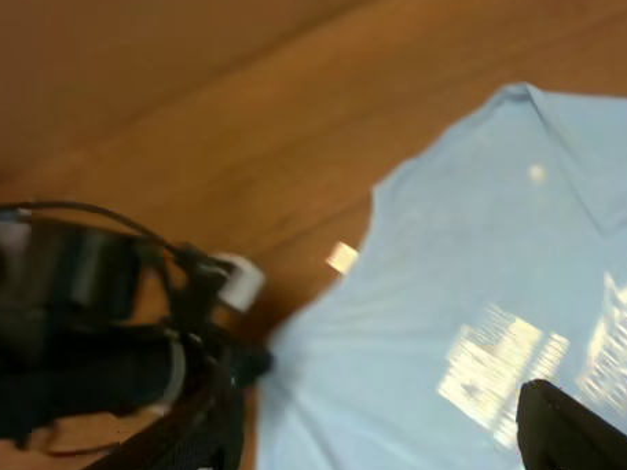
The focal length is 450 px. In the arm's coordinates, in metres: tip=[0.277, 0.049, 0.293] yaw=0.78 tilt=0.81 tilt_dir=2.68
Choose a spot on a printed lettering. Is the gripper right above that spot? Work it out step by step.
Printed lettering: pixel (494, 364)
Going straight down, the gripper lands at: (500, 395)
Gap right in the image ≈ -0.003 m
Gap up in the image ≈ 0.024 m
Image right, in the arm's axes = (cos(yaw), sin(yaw)) = (cos(0.78), sin(0.78)) = (0.711, 0.703)
Image up, in the arm's axes = (-sin(yaw), cos(yaw)) = (-0.703, 0.711)
Move = gap right × image right + gap up × image up = -0.003 × (0.711, 0.703) + 0.024 × (-0.703, 0.711) = (-0.019, 0.015) m
Goal = tip + move = (0.277, 0.049) + (-0.019, 0.015) = (0.258, 0.064) m
Distance to move = √((-0.019)² + 0.015²) = 0.024 m
Lined up (within 0.02 m)? 0.024 ≥ 0.02, so no
